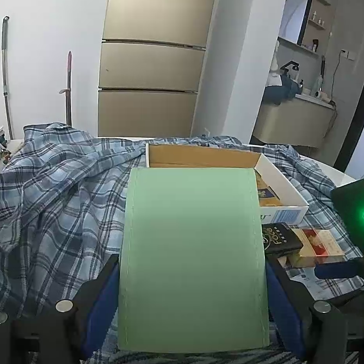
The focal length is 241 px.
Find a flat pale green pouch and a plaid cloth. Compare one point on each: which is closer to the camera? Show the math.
Flat pale green pouch: pixel (193, 260), depth ≈ 11.0 cm
Plaid cloth: pixel (45, 205), depth ≈ 27.3 cm
Comparison: 11.0 < 27.3
Closer to the camera: flat pale green pouch
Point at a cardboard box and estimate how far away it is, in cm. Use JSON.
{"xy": [279, 182], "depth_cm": 42.8}
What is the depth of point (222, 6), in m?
1.304
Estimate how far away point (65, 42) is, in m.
1.170
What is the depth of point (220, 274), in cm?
10.8
